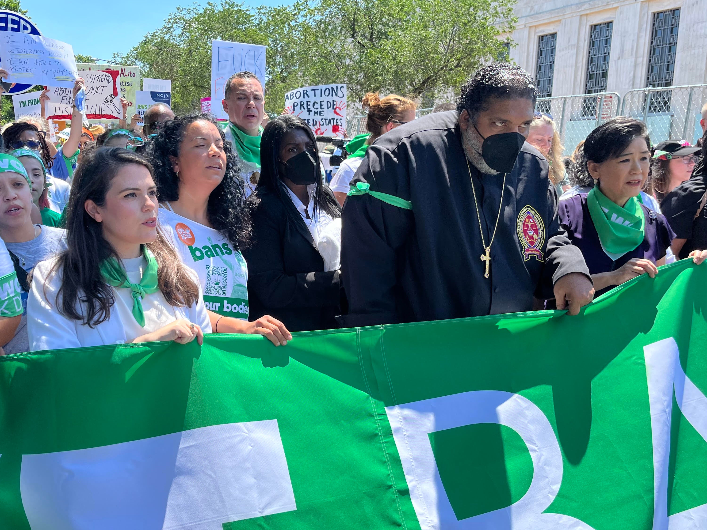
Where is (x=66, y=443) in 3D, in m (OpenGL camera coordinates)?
(-0.85, -0.53, -2.13)

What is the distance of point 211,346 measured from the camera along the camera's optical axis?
2.36 m

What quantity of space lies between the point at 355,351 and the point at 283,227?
3.35ft

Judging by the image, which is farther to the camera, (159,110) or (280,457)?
(159,110)

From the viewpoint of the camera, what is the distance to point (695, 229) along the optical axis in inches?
151

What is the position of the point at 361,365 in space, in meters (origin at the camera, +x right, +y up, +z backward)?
(0.03, -0.35, -2.52)

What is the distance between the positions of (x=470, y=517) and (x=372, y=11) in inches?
994

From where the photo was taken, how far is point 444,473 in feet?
7.90

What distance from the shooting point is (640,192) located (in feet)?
11.5

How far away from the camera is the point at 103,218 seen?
248 cm

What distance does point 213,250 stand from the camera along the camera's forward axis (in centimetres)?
306

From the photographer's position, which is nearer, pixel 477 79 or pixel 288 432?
pixel 288 432

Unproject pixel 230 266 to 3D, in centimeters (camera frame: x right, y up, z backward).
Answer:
(-51, -1, -306)

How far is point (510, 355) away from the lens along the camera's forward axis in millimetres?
2678

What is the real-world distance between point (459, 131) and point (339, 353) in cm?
98

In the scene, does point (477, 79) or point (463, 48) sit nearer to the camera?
point (477, 79)

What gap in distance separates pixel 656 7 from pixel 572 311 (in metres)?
32.0

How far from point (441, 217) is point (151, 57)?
38058 millimetres

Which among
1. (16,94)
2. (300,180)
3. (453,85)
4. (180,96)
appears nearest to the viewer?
(300,180)

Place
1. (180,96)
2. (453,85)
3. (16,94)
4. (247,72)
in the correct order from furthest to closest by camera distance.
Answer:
1. (180,96)
2. (453,85)
3. (16,94)
4. (247,72)

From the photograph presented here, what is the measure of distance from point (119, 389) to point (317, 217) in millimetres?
1506

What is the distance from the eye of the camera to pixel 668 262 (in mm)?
3749

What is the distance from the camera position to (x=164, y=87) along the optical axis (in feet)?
40.6
